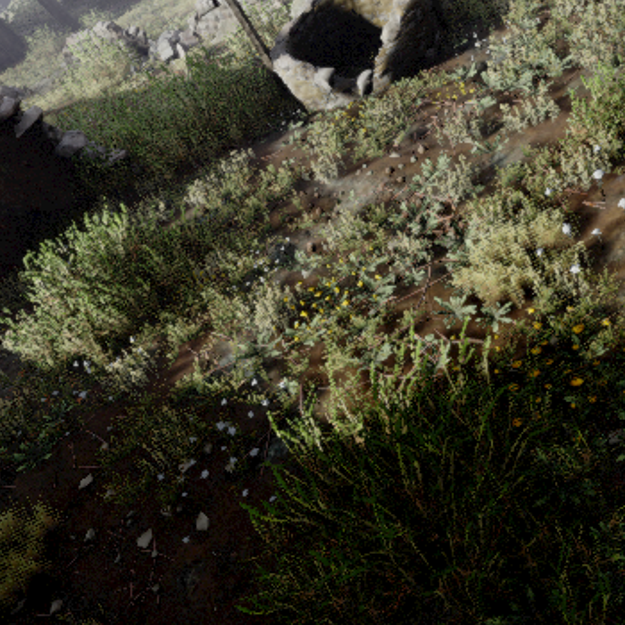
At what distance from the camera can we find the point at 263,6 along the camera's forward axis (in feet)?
36.3

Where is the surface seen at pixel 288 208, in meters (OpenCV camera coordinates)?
(-0.20, -0.98, 5.86)

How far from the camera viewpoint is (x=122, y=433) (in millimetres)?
4343

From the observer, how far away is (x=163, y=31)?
14974mm

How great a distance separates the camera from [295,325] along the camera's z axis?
14.1 feet

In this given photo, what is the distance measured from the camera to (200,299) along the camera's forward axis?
199 inches

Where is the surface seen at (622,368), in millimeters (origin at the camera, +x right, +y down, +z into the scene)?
(1496, 272, 2587)

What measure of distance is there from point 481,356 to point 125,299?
136 inches

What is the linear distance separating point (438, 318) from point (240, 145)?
4625mm

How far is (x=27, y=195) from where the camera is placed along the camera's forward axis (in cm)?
746

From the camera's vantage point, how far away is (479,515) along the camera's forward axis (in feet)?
6.50

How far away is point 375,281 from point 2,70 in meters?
21.4

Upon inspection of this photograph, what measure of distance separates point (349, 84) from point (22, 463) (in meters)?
5.22

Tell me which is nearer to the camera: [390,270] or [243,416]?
[243,416]

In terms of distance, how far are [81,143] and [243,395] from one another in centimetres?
503

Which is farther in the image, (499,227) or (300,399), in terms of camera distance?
(499,227)

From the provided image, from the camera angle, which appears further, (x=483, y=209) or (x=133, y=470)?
(x=483, y=209)

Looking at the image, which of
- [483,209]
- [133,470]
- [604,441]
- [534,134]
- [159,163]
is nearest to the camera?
[604,441]

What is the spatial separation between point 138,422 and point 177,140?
4357mm

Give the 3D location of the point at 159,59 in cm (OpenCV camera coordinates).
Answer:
(-304, -510, 1320)

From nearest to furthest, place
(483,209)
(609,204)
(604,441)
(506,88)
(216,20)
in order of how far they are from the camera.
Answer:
(604,441)
(609,204)
(483,209)
(506,88)
(216,20)

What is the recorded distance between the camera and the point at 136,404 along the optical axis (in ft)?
14.9

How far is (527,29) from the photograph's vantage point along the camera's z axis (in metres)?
6.29
